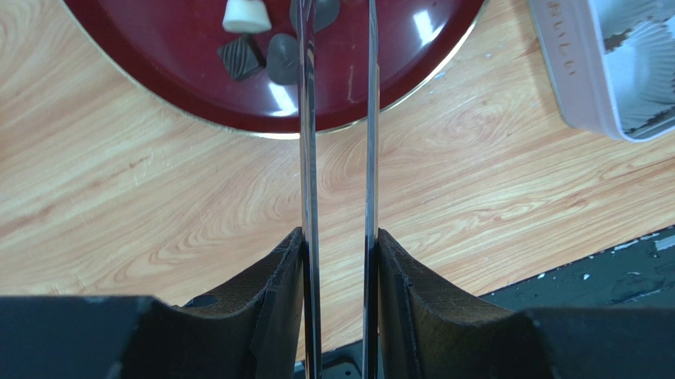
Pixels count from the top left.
Am I right that the surface at <567, 55> is closer to the camera than the surface at <9, 145>, or not? (yes/no) -> Yes.
Am I right that the surface at <504, 80> is closer to the camera than the surface at <564, 277>, or not? (yes/no) -> Yes.
For this image, determine the depth of the plate at pixel <198, 87>. Answer in mm. Tell me briefly. -> Maybe 260mm.
depth from camera for the surface at <19, 158>
Answer in mm. Tell me briefly. -> It's 281mm away.
Length of the straight line joining the surface at <169, 192> and the surface at <567, 55>? Answer in mm. Tell me briefly. -> Around 324mm.
Roughly how far is the plate at pixel <198, 87> from the surface at <564, 277> in the actual scene? Answer in mm. Tell me briefly. -> Roughly 368mm.
How far is the surface at <347, 83> from where the picture was taken? Answer in mm. Tell me briefly. -> It's 260mm away.
Please tell me the depth of the surface at <169, 192> as seen from the camera. Answer in mm. Tell me briefly. -> About 293mm from the camera.
